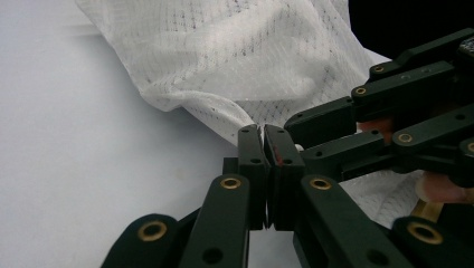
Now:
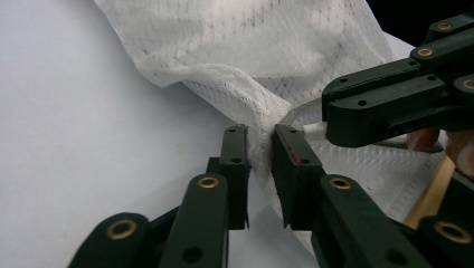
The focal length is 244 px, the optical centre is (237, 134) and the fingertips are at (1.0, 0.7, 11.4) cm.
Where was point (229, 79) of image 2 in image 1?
[220, 105]
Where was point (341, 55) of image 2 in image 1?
[328, 79]
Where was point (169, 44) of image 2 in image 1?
[169, 73]
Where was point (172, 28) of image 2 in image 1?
[172, 59]
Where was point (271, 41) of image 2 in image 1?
[261, 68]
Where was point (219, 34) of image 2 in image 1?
[213, 62]
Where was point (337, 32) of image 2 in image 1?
[323, 59]
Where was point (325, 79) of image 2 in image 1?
[315, 102]
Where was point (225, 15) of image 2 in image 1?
[218, 46]
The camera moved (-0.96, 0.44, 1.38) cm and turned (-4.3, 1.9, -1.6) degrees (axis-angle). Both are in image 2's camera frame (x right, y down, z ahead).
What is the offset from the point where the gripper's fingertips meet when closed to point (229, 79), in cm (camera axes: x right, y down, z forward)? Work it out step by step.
In image 1: (220, 105)
Lens distortion: small
Without the rotation = (220, 105) rotated by (4.3, -1.9, 1.6) degrees = (213, 86)
Disparity in x = 213 - 229 = -16 px
Pixels from centre = 213 - 237 = -24 px
Depth = (focal length * move right - pixels from centre * move ahead) / disparity = (244 * (-0.96) - (-24) * 1.38) / (-16) = (-234.24 - (-33.12)) / (-16) = -201.12 / (-16) = 12.6 cm
Right of the camera = (x - centre x) * depth / focal length = (229 - 237) * 12.6 / 244 = -0.4 cm
Down from the camera = (y - centre y) * depth / focal length = (79 - 134) * 12.6 / 244 = -2.8 cm
Offset = (right, down, depth) - fingertips = (-0.4, -2.8, 12.6) - (1.0, 0.7, 11.4) = (-1.4, -3.5, 1.2) cm
Is that point where the fingertips would close? no
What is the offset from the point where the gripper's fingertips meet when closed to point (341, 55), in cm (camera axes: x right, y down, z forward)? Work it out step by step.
In image 1: (328, 79)
Lens distortion: small
Without the rotation = (328, 79) rotated by (4.3, -1.9, 1.6) degrees = (322, 63)
Disparity in x = 322 - 341 = -19 px
Pixels from centre = 322 - 237 = 85 px
Depth = (focal length * move right - pixels from centre * move ahead) / disparity = (244 * (-0.96) - 85 * 1.38) / (-19) = (-234.24 - 117.3) / (-19) = -351.54 / (-19) = 18.5 cm
Right of the camera: about 8.0 cm
Down from the camera: about -6.1 cm
Offset = (right, down, depth) - fingertips = (8.0, -6.1, 18.5) - (1.0, 0.7, 11.4) = (7.0, -6.8, 7.1) cm
Is that point where the fingertips would close? no
